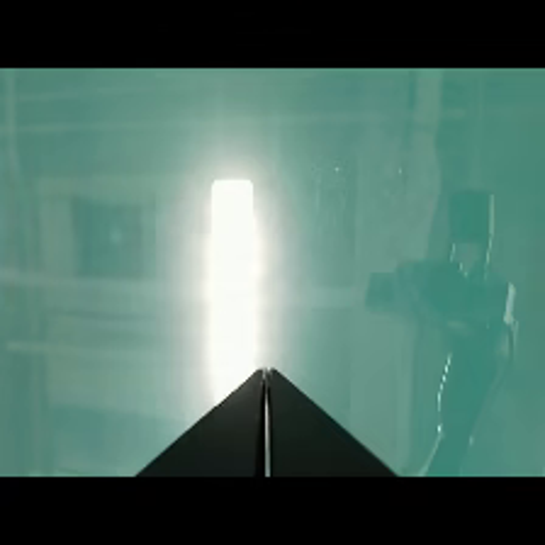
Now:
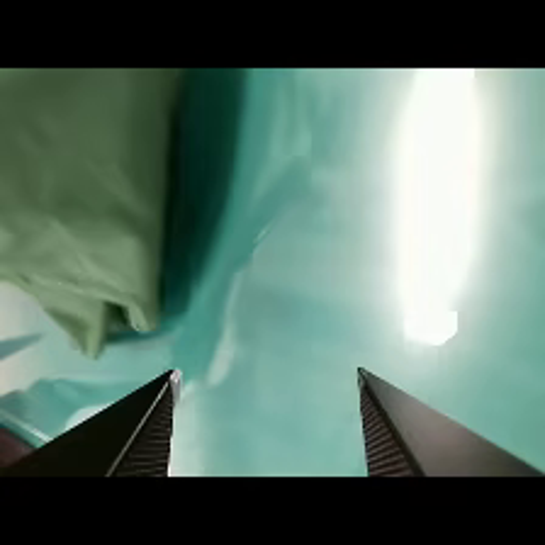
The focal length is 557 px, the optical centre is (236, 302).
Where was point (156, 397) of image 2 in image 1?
on the gripper
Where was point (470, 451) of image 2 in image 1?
on the gripper
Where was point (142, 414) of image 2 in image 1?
on the gripper
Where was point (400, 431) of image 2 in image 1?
on the gripper
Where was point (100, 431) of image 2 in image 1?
on the gripper
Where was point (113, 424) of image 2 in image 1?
on the gripper
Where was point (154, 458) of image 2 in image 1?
on the gripper
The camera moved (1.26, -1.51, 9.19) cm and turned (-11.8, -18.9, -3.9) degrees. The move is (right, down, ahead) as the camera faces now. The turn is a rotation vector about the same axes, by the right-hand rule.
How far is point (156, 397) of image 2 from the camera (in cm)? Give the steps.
Same point in image 1: it moves with the camera, so can't triangulate
Depth by eye ≈ 14.4 cm
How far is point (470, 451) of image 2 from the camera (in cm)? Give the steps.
Same point in image 1: it moves with the camera, so can't triangulate
Depth by eye ≈ 11.7 cm
